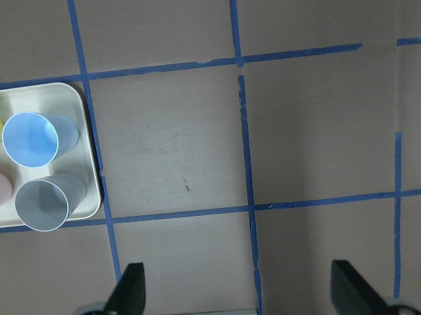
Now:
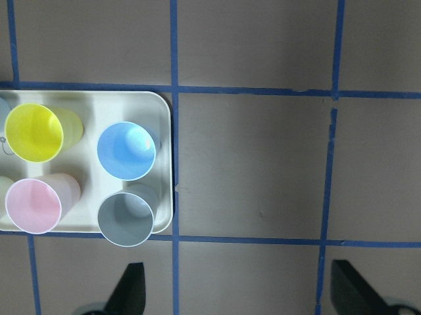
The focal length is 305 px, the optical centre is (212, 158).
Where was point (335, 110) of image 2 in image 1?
[242, 77]
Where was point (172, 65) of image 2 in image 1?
[78, 54]
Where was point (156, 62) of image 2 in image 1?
[62, 53]
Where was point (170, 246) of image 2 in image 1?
[106, 229]
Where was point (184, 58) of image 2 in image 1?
[88, 45]
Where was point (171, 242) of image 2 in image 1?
[105, 225]
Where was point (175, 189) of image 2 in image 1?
[101, 174]
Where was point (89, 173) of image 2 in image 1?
[17, 169]
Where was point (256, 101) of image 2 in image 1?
[163, 78]
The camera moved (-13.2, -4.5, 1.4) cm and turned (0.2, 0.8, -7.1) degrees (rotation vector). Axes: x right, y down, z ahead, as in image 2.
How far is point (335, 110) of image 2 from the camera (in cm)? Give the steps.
Match in image 1: (242, 77)
Lens distortion: small
Corrected for the turn = (242, 77) rotated by (-0.2, -0.8, 7.1) degrees = (247, 82)
Shift in x = 247 - 335 = -88 px
Pixels from centre = 247 - 212 = 35 px
Depth = (focal length * move right - pixels from centre * move ahead) / shift = (305 * (-13.2) - 35 * 1.4) / (-88) = (-4026 - 49) / (-88) = -4075 / (-88) = 46.3 cm
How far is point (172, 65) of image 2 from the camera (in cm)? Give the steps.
Match in image 1: (78, 54)
Lens distortion: small
Corrected for the turn = (78, 54) rotated by (-0.2, -0.8, 7.1) degrees = (87, 38)
Shift in x = 87 - 172 = -85 px
Pixels from centre = 87 - 212 = -125 px
Depth = (focal length * move right - pixels from centre * move ahead) / shift = (305 * (-13.2) - (-125) * 1.4) / (-85) = (-4026 - (-175)) / (-85) = -3851 / (-85) = 45.3 cm
